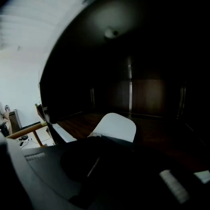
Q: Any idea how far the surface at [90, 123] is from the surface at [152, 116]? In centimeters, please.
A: about 38.2 cm
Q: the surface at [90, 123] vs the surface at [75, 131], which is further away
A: the surface at [90, 123]
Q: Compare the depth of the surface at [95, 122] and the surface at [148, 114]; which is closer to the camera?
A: the surface at [95, 122]
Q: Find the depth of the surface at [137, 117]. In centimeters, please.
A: about 34.2 cm
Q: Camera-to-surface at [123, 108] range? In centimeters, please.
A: about 45.7 cm
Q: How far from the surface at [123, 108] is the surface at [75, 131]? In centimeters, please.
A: about 36.7 cm
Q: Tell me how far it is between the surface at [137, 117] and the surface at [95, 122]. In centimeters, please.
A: about 24.7 cm
